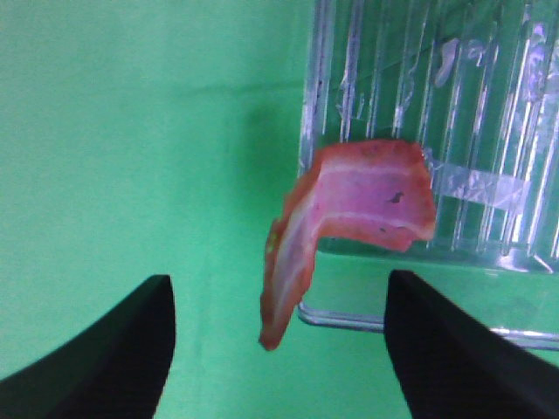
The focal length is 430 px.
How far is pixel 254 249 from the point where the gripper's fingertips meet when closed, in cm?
8.9

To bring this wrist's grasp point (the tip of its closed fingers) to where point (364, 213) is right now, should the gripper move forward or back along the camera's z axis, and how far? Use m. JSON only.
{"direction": "forward", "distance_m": 0.072}

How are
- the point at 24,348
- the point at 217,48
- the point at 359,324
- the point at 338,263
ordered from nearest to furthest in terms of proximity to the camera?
the point at 359,324 < the point at 217,48 < the point at 338,263 < the point at 24,348

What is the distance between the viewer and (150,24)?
0.19 metres

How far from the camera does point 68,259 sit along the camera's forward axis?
21.9 centimetres

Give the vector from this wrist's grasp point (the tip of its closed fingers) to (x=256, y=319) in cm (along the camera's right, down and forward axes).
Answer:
(-1.1, 3.4, 9.9)

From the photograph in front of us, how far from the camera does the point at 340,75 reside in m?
0.18

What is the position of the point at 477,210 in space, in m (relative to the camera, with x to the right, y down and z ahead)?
(0.089, 0.009, 0.194)

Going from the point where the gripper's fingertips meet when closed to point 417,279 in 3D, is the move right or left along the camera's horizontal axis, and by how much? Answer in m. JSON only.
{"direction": "right", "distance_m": 0.036}

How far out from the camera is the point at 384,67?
0.18m

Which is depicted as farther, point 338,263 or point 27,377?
point 338,263

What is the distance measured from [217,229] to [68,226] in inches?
2.94

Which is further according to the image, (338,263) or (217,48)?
(338,263)

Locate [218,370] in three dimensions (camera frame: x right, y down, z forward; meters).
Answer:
(-0.031, 0.095, 0.229)

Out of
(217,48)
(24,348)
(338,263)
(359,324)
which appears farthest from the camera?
(24,348)

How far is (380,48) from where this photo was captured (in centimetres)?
18.0

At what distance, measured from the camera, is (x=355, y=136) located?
18.9cm

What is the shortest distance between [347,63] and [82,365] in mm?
150

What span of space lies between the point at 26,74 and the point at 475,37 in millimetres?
194

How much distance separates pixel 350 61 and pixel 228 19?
0.05 metres

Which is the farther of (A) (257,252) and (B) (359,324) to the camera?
(A) (257,252)

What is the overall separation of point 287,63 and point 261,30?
0.69 inches

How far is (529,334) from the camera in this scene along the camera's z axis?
0.16m

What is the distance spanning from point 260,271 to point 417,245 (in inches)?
2.96

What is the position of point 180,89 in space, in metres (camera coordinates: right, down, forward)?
(-0.043, -0.045, 0.192)

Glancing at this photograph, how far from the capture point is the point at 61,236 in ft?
0.71

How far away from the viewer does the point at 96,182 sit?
207 millimetres
